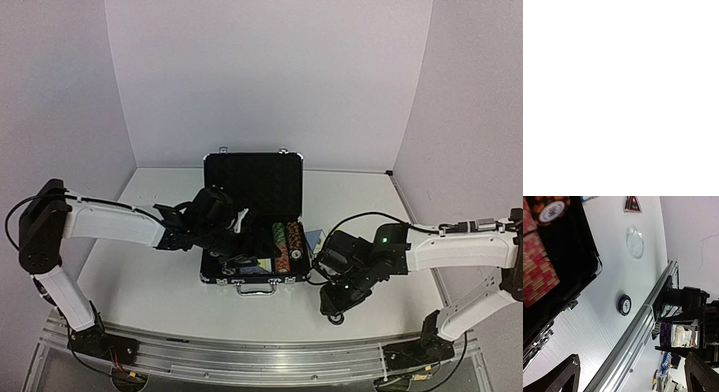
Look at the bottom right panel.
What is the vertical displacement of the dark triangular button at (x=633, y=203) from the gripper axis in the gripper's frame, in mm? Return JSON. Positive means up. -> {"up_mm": 148}
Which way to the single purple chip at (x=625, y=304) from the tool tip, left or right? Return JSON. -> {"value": "left"}
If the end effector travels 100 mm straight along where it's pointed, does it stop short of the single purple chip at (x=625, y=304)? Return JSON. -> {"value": true}
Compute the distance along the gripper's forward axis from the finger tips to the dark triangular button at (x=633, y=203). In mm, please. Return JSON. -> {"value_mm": 251}
